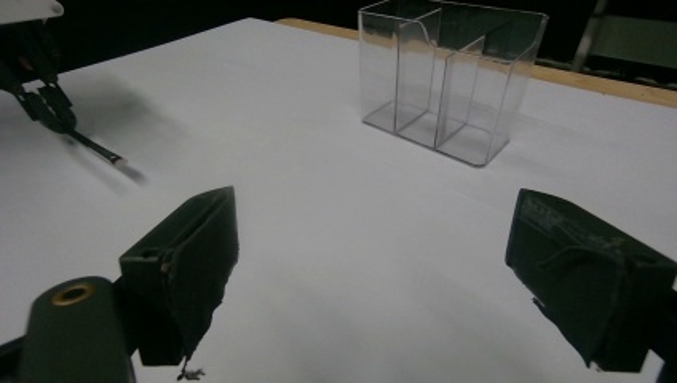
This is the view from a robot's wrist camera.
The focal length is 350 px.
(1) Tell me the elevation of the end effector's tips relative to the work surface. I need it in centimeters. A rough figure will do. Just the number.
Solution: 9
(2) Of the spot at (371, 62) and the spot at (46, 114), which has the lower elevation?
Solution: spot at (46, 114)
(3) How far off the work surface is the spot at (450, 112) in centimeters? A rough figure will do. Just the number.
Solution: 4
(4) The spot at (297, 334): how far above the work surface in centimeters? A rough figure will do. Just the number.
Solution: 0
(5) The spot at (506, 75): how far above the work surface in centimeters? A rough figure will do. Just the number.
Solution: 7
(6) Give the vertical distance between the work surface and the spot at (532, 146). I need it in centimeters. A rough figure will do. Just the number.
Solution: 0
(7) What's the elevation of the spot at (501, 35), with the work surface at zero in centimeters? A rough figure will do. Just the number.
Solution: 8
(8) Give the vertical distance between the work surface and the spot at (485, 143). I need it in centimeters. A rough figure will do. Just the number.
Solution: 2
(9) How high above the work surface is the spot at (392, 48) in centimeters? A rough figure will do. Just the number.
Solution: 8
